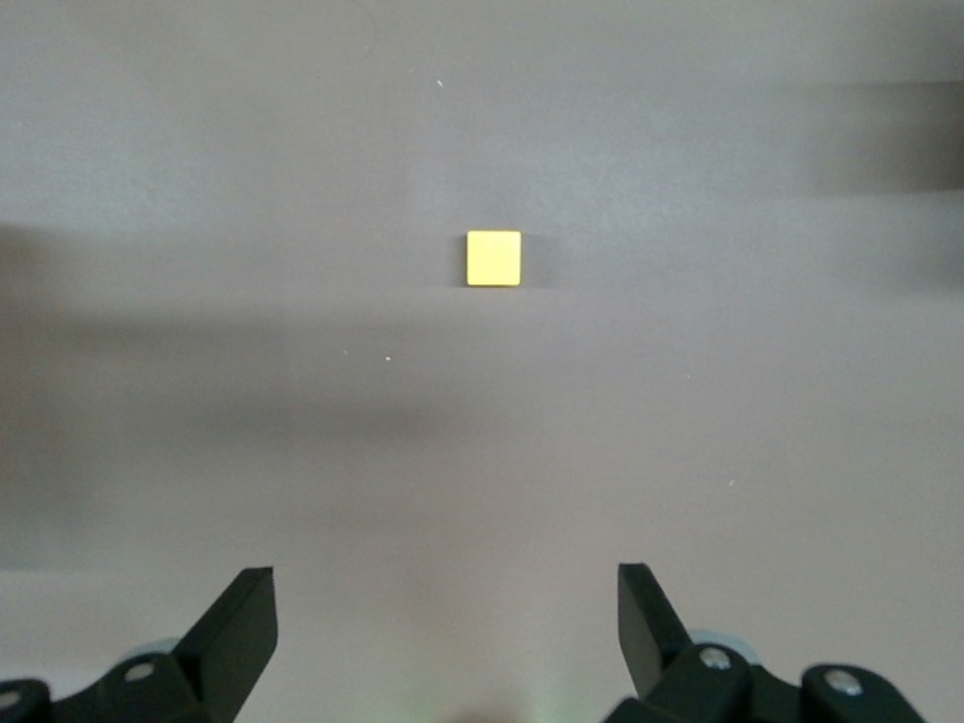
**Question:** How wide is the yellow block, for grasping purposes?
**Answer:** 50 millimeters.

